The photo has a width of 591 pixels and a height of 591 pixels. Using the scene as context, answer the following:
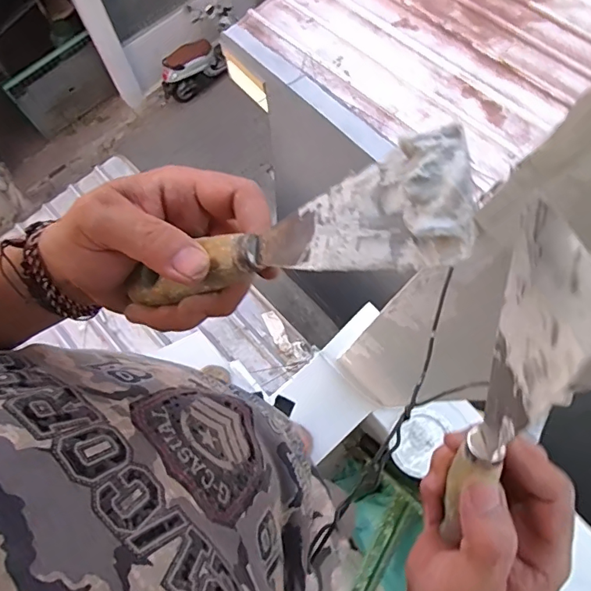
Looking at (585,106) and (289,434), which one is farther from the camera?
(289,434)

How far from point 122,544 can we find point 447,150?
8.49 inches

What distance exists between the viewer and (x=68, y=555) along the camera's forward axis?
19.2cm

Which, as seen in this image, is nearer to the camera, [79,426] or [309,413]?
[79,426]

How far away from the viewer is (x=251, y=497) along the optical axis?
1.045ft

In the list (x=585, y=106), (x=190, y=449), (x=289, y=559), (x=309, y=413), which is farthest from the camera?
(x=309, y=413)

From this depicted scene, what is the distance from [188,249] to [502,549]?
0.616 ft

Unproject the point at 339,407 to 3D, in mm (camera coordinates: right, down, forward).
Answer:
(123, 313, 1301)

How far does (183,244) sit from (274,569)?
0.24 m

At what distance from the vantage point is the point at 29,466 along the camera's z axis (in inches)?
8.16

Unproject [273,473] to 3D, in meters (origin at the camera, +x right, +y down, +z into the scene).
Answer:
(-0.018, 0.139, 0.363)

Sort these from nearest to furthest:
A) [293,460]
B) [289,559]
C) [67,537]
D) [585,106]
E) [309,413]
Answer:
[67,537], [585,106], [289,559], [293,460], [309,413]

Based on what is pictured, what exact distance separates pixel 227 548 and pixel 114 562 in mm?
81

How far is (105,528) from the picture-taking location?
0.704 ft

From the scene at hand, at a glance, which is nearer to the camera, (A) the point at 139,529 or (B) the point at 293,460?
(A) the point at 139,529

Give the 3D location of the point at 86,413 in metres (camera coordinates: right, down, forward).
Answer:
(-0.117, 0.066, 0.261)

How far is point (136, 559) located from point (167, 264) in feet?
0.45

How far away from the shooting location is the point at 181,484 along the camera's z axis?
0.27 m

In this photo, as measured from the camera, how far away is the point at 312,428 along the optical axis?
1310 mm

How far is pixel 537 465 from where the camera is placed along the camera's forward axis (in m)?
0.22

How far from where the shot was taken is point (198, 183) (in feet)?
0.72

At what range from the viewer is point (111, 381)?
309mm

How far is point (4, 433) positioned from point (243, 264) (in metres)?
0.14
